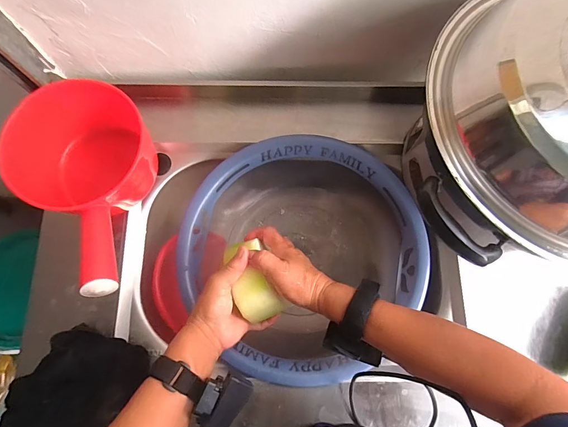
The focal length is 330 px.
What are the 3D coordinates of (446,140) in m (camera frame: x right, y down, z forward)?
(0.168, -0.075, 0.343)

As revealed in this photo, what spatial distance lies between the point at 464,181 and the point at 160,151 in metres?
0.44

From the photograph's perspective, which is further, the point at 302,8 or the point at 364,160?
the point at 364,160

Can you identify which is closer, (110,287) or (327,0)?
(110,287)

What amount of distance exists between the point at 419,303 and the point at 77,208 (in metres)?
0.47

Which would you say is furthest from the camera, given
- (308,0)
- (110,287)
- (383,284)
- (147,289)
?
(383,284)

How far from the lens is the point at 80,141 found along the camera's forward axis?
53.0cm

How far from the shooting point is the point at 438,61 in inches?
14.38

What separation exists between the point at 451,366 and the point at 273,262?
196 mm

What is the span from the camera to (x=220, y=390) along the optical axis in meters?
0.34

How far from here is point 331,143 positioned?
530mm

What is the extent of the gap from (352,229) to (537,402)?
1.243 ft

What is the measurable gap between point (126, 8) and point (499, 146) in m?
0.50

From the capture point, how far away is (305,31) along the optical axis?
1.627ft

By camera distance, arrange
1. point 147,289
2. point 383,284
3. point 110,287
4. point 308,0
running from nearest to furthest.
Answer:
point 110,287, point 308,0, point 147,289, point 383,284

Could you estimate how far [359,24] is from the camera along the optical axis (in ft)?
1.60

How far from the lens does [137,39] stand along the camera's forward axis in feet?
1.64

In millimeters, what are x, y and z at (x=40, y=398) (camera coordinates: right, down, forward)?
(-294, 223, 404)

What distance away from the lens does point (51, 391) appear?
1.312ft

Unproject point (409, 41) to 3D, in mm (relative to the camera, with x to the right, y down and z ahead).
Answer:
(188, -257, 498)

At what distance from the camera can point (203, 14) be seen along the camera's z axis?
0.46 meters

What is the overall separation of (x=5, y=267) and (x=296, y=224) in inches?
32.03

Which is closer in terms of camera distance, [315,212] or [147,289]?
[147,289]
